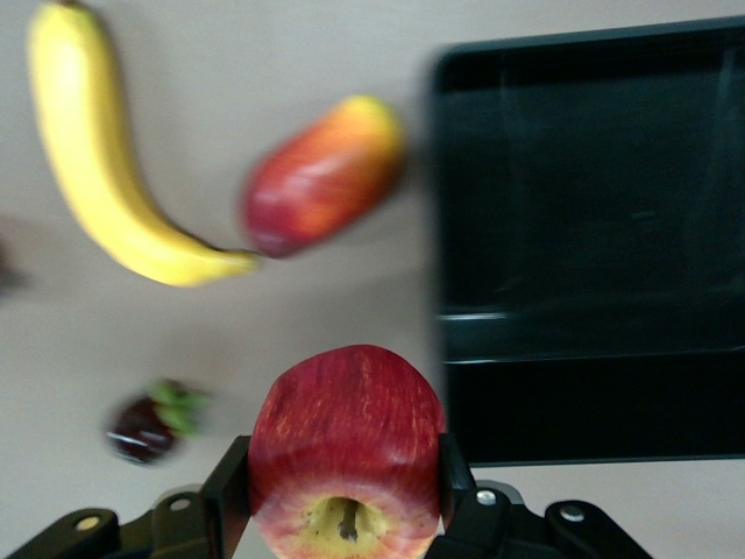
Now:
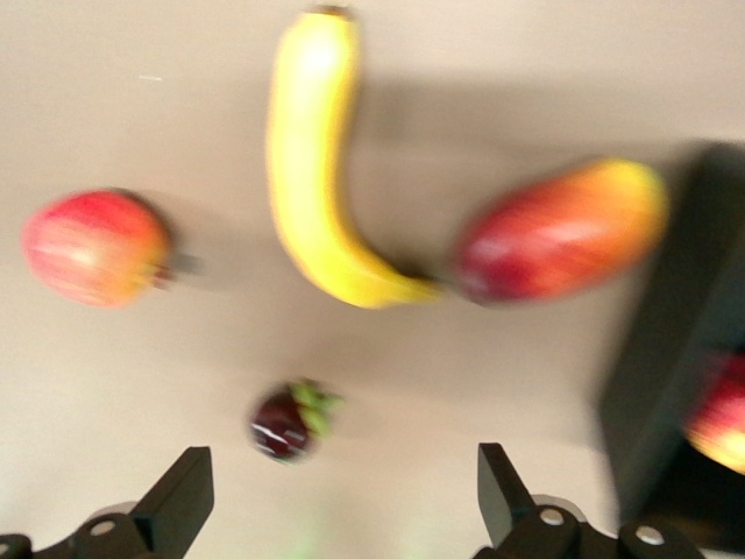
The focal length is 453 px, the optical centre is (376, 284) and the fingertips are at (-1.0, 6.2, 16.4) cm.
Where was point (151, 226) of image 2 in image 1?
out of view
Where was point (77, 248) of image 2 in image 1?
out of view
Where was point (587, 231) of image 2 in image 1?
[332, 161]
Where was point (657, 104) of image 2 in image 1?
[384, 43]
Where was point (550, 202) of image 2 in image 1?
[300, 143]
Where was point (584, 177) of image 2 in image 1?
[328, 116]
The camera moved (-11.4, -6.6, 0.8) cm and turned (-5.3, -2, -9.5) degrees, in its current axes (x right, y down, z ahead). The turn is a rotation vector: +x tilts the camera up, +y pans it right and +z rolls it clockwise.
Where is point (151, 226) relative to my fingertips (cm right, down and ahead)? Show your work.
Same point in image 1: out of view, so can't triangulate
Estimated depth ≈ 31.6 cm
Right of the camera = (x - centre x) × depth / focal length = (151 - 376) × 31.6 / 453 = -15.7 cm
Down from the camera = (y - centre y) × depth / focal length = (226 - 284) × 31.6 / 453 = -4.0 cm
From the fingertips = (right, down, depth) - fingertips = (-15.7, -4.0, 31.6) - (-1.0, 6.2, 16.4) = (-14.7, -10.2, 15.2) cm
Between the fingers? no
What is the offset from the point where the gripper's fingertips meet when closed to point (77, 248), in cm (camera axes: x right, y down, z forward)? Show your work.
Same point in image 1: out of view, so can't triangulate
Estimated depth ≈ 28.0 cm
Right of the camera ≈ -18.7 cm
Down from the camera ≈ -2.2 cm
From the fingertips = (right, down, depth) - fingertips = (-18.7, -2.2, 28.0) - (-1.0, 6.2, 16.4) = (-17.7, -8.4, 11.6) cm
Between the fingers? no
